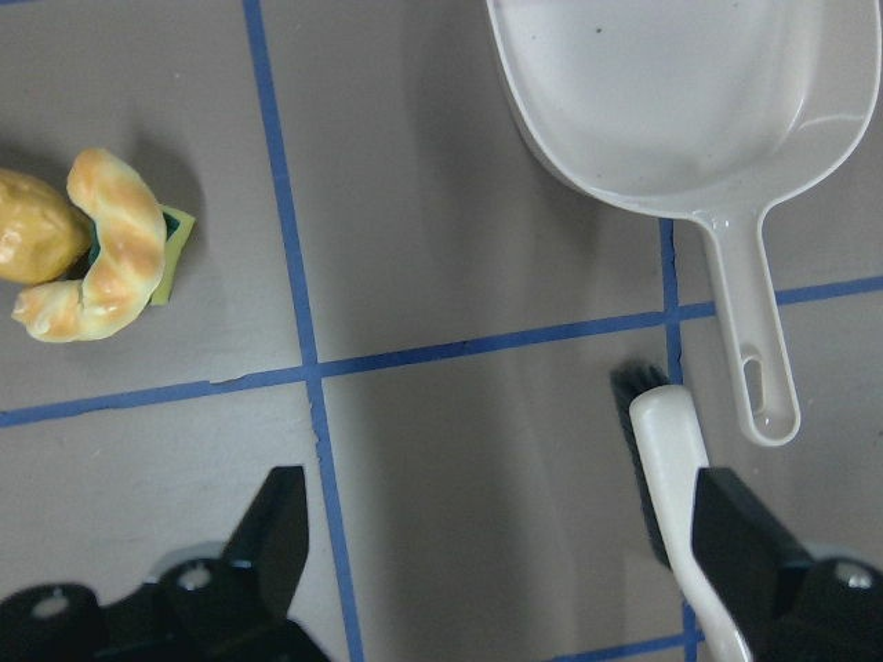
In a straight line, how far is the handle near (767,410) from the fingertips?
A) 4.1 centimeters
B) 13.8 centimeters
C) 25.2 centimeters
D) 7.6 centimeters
C
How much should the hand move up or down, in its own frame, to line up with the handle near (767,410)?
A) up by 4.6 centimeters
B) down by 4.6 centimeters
B
